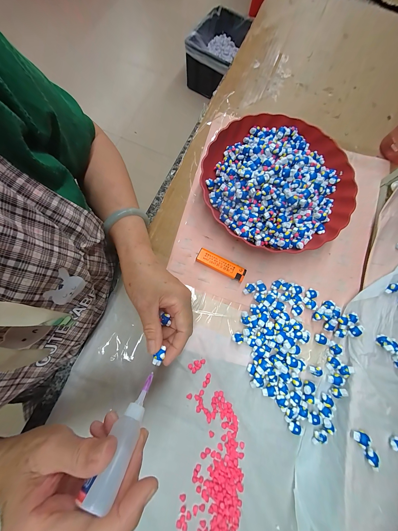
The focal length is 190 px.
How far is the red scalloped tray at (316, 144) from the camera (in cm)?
32.0
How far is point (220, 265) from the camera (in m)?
0.299
